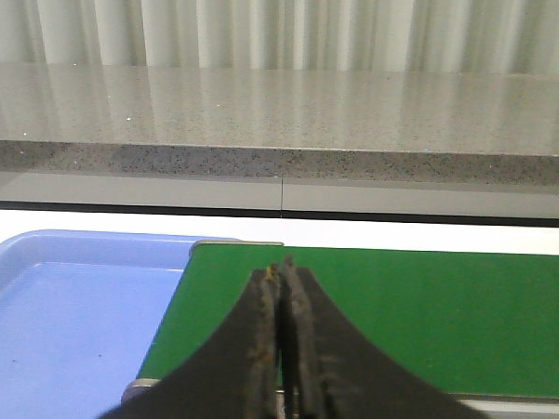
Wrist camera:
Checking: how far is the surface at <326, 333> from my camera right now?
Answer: It's about 8.5cm away.
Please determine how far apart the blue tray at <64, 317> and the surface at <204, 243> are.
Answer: ~13.4cm
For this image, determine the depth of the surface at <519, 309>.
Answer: It's roughly 31.8cm from the lens.
